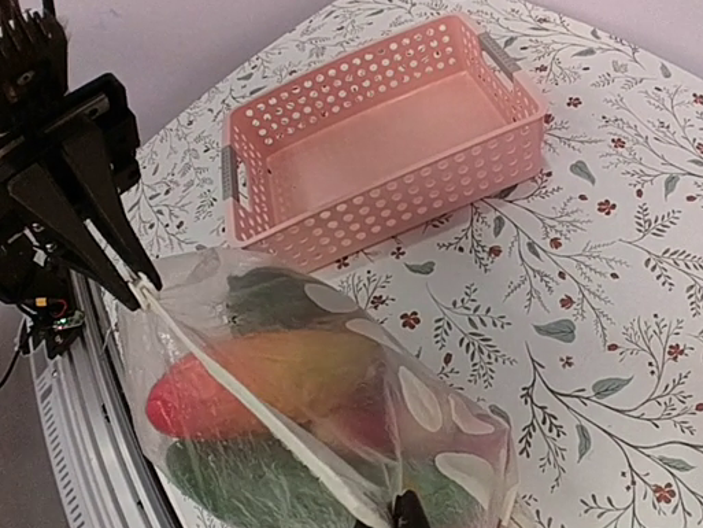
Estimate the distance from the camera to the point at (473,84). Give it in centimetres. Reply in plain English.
I'd estimate 50.0 cm.
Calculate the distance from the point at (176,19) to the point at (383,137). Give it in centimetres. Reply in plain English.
About 45.4 cm apart.
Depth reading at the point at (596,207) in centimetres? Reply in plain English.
Maybe 37.1 cm.
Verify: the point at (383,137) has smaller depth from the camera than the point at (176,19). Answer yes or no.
yes
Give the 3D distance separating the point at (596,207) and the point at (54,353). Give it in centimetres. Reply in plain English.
I'd say 66.1 cm.
